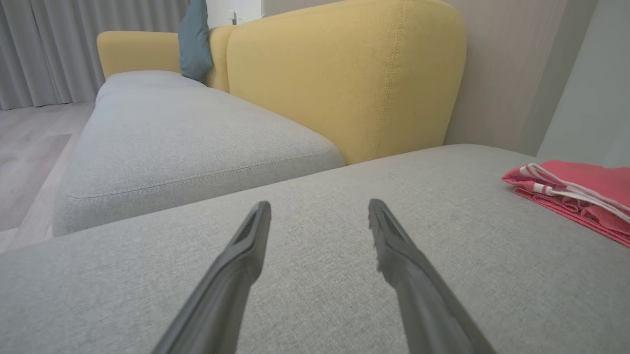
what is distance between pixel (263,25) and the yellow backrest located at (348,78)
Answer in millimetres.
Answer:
Around 598 millimetres.
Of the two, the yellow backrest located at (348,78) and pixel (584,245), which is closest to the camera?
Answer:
Pretty sure it's pixel (584,245).
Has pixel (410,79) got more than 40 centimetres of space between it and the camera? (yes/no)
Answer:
yes
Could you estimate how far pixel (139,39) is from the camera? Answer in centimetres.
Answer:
Maybe 213 centimetres.
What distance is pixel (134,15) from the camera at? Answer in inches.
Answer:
I'd estimate 107 inches.
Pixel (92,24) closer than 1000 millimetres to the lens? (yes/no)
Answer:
no
